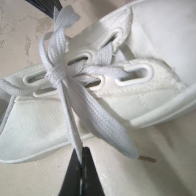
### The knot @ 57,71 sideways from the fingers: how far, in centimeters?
Around 1.5 centimeters to the left.

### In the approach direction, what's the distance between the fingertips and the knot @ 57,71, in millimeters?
25 millimeters from the fingertips.

